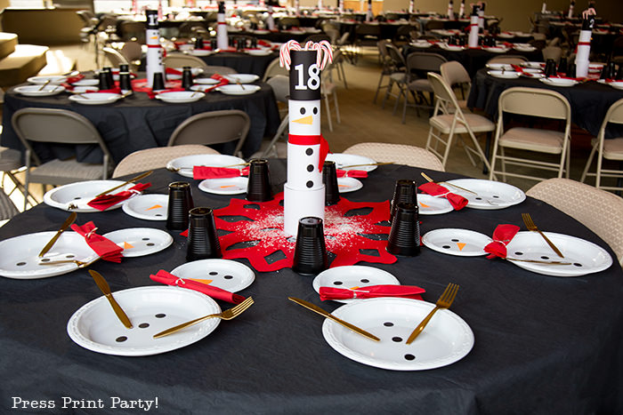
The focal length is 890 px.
> Straight-line distance, the white paper plate @ (143, 322) to the black plastic cup @ (310, 248)? (in meters) Reply in plain English.
The direct distance between the white paper plate @ (143, 322) and the black plastic cup @ (310, 248) works out to 0.34 m.
> which one is more distant the gold fork @ (220, 315) or the red snowflake table runner @ (280, 247)
Reply in plain English.
Looking at the gold fork @ (220, 315) and the red snowflake table runner @ (280, 247), the one further back is the red snowflake table runner.
> Let me know the length of the red cloth napkin @ (372, 292). (in meters) Reply in plain English.
The longest measurement of the red cloth napkin @ (372, 292) is around 0.19 m.
> ok so the white paper plate @ (143, 322) or the black plastic cup @ (310, 248), which is the big one
Reply in plain English.
In the comparison of the white paper plate @ (143, 322) and the black plastic cup @ (310, 248), the larger is the white paper plate.
